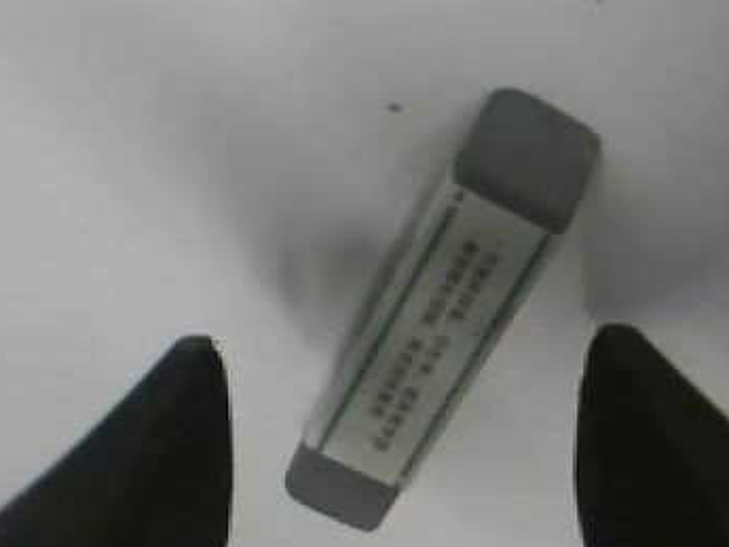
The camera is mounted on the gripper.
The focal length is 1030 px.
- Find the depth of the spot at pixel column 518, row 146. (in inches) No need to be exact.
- It's 5 inches away.
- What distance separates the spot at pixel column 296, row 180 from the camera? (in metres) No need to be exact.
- It's about 0.14 metres away.
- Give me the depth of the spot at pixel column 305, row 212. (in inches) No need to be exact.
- Depth: 5 inches.
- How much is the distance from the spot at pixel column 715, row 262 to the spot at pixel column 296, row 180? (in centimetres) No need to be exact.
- ~6 centimetres
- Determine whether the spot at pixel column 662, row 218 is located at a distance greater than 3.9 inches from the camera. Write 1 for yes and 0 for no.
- 1
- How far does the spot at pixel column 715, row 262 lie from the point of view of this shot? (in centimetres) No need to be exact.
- Looks like 13 centimetres.
